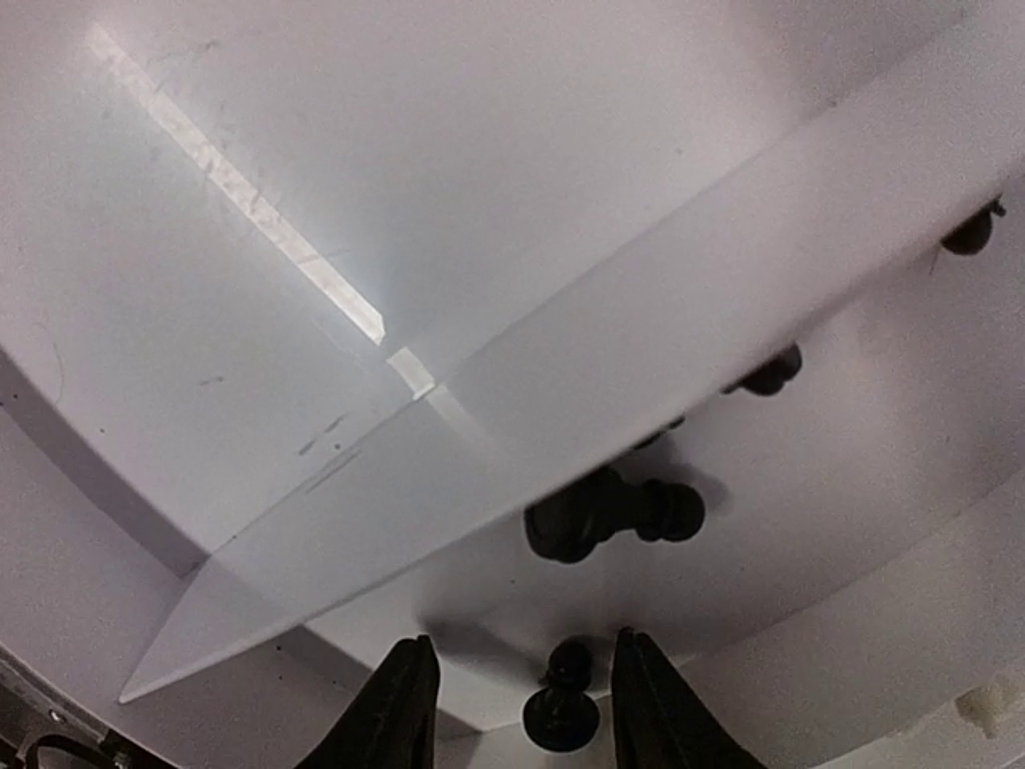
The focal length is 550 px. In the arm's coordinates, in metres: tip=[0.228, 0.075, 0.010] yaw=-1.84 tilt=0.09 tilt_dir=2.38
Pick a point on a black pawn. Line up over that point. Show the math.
Black pawn: pixel (561, 713)
Going straight down, the gripper lands at: (522, 644)
Offset right in the picture: about 0.008 m
Offset up in the picture: about -0.009 m
Picture right, in the arm's axes = (cos(yaw), sin(yaw)) = (cos(-1.84), sin(-1.84)) = (-0.266, -0.964)
Picture up, in the arm's axes = (-sin(yaw), cos(yaw)) = (0.964, -0.266)
Move = offset right * picture right + offset up * picture up = 0.008 * (-0.266, -0.964) + (-0.009) * (0.964, -0.266) = (-0.011, -0.005) m
New position = tip + move = (0.228, 0.075) + (-0.011, -0.005) = (0.217, 0.070) m
Length of the move = sqrt((-0.011)^2 + (-0.005)^2) = 0.012 m
Already lined up (within 0.02 m)? 0.012 < 0.02, so yes
